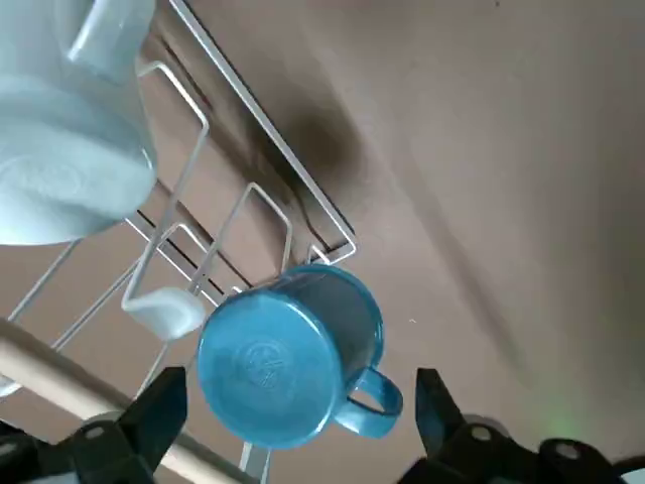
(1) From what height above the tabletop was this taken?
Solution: It's 246 mm up.
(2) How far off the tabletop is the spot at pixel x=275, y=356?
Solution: Its height is 150 mm.
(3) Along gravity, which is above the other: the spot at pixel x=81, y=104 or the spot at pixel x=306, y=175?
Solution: The spot at pixel x=81, y=104 is higher.
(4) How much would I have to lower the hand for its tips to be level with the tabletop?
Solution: I'd estimate 150 mm.
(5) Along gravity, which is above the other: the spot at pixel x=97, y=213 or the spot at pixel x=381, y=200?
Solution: The spot at pixel x=97, y=213 is higher.
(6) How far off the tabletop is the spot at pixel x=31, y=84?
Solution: It's 158 mm up.
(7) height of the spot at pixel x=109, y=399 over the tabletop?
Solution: Its height is 168 mm.
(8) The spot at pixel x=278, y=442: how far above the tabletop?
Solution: Its height is 168 mm.
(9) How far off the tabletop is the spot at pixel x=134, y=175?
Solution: Its height is 143 mm.
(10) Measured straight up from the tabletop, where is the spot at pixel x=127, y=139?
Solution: It's 146 mm up.
